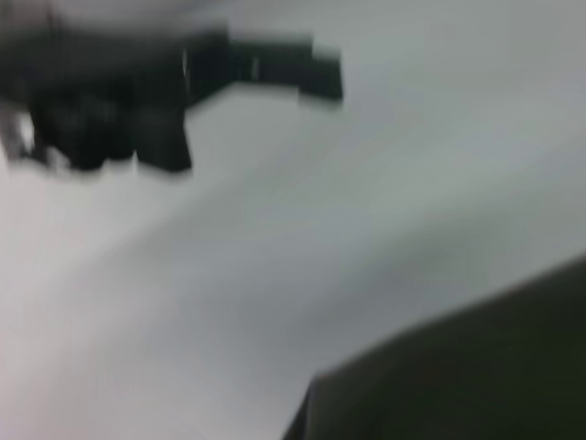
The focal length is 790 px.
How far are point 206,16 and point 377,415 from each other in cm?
50.8

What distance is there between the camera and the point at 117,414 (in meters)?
0.442

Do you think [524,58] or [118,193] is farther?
[118,193]

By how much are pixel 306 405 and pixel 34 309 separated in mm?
234

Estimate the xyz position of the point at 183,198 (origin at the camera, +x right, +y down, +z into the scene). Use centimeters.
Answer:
(-7.6, -1.5, 56.4)

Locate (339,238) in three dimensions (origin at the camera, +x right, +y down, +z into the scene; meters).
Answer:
(0.027, 0.011, 0.468)

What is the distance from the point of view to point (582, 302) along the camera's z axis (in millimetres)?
361

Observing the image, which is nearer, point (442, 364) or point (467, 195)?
point (442, 364)

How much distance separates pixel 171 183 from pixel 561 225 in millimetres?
292

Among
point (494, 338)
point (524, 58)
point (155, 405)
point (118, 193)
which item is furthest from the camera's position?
point (118, 193)

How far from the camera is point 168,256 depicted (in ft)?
1.715

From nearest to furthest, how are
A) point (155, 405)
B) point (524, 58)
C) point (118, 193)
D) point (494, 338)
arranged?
point (494, 338)
point (155, 405)
point (524, 58)
point (118, 193)

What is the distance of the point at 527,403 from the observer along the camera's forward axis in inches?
13.26

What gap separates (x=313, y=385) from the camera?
39.2cm

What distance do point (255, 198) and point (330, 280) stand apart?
10.6 cm

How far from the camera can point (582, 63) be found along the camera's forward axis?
0.491m

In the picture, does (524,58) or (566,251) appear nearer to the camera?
(566,251)

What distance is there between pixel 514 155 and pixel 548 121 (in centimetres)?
3.3

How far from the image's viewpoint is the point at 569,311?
360 mm

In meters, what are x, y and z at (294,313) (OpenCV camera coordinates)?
(0.001, 0.051, 0.440)

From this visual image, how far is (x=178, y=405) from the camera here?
1.407 ft

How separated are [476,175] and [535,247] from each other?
0.239 feet

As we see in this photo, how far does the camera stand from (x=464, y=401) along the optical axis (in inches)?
13.77
